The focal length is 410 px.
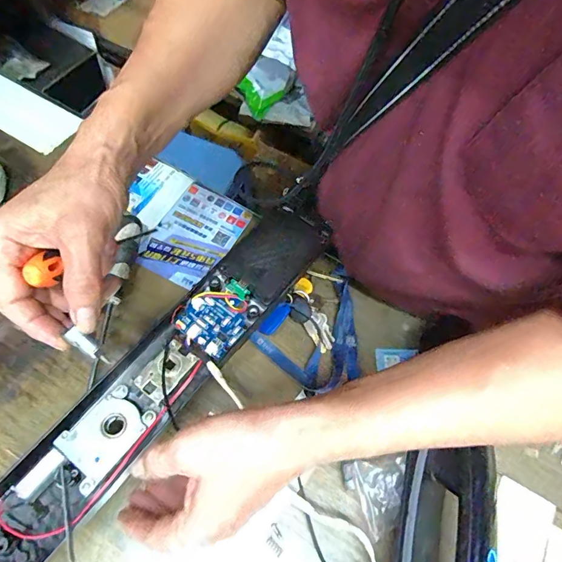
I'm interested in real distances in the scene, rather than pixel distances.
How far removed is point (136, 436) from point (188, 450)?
119mm

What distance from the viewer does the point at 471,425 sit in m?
0.248

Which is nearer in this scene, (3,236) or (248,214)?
(3,236)

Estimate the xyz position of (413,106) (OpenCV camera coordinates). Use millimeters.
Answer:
(80, -104, 254)

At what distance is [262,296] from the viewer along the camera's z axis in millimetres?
406

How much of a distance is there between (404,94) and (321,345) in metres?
0.262

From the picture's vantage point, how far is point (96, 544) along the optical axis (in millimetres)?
347

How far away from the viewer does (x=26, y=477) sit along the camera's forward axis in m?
0.318

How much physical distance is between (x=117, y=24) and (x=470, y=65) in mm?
1103

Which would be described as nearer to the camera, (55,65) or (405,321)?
(405,321)

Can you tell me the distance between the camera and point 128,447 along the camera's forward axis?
0.335m

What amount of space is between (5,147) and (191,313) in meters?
0.403

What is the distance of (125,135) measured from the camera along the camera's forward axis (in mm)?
283

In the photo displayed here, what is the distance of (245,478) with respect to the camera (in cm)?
24.1

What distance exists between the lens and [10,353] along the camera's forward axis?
1.401 feet

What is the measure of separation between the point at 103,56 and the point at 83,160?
0.927 m

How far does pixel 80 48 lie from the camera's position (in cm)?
95.6

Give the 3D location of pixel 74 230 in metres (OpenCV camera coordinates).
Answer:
(-0.122, -0.029, 0.241)

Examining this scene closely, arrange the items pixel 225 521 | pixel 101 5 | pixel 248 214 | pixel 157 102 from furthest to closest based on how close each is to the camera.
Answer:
pixel 101 5 → pixel 248 214 → pixel 157 102 → pixel 225 521

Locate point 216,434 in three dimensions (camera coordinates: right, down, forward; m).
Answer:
(-0.040, 0.094, 0.247)

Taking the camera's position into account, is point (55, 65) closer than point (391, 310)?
No

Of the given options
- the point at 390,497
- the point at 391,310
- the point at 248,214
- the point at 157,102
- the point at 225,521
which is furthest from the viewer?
the point at 248,214

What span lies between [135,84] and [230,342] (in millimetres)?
226
